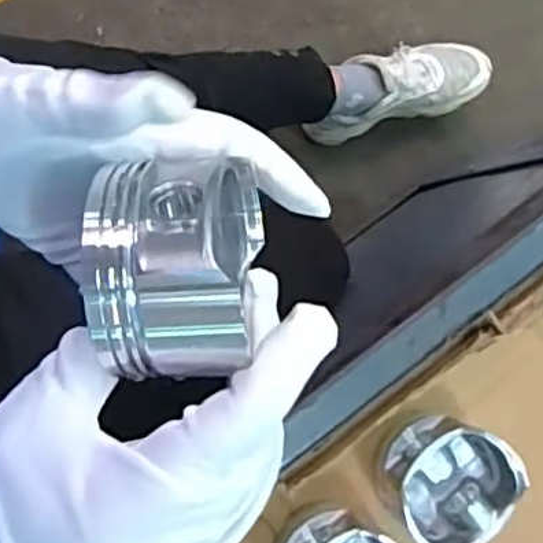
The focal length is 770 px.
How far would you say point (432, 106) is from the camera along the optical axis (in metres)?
1.057

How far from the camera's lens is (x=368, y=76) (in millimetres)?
981

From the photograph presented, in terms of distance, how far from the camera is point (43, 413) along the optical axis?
0.269 m

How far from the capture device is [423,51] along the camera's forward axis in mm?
1043

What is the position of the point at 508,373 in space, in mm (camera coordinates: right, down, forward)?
(153, 62, 552)

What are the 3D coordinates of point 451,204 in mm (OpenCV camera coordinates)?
(184, -74, 825)

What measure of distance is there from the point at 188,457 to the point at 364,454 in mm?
291

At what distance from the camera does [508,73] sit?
3.758 ft

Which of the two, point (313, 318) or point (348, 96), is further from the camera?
point (348, 96)

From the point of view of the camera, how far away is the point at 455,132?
42.36 inches

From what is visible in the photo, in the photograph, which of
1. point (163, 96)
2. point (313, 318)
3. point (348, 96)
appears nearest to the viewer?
point (163, 96)

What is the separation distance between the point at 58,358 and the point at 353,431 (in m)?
0.200

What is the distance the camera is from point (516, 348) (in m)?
0.553

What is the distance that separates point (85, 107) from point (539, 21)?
1.089 metres

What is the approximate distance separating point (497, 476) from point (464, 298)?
15.6 centimetres

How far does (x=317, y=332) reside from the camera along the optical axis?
0.257 meters

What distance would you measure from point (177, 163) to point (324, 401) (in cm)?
17.7

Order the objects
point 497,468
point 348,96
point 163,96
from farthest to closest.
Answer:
point 348,96
point 497,468
point 163,96

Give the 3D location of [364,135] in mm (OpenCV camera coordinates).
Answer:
(129, -196, 1089)

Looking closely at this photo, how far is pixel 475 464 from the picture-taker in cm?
53.0

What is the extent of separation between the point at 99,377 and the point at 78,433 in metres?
0.020

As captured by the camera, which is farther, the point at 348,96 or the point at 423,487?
the point at 348,96
